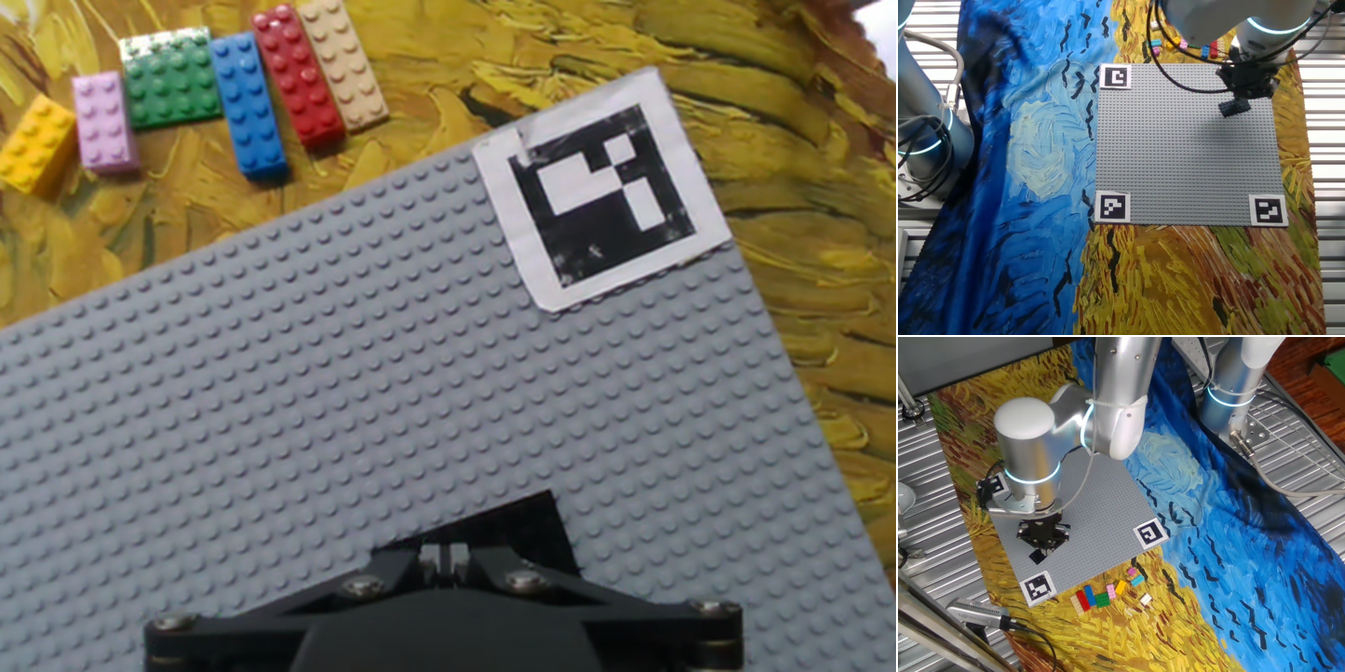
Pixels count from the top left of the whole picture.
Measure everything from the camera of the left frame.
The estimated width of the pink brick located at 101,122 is 1.7 cm.
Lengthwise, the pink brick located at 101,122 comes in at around 3.4 cm.
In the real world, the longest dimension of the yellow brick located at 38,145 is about 3.2 cm.
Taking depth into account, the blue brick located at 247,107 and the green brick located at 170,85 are 3.1 cm apart.
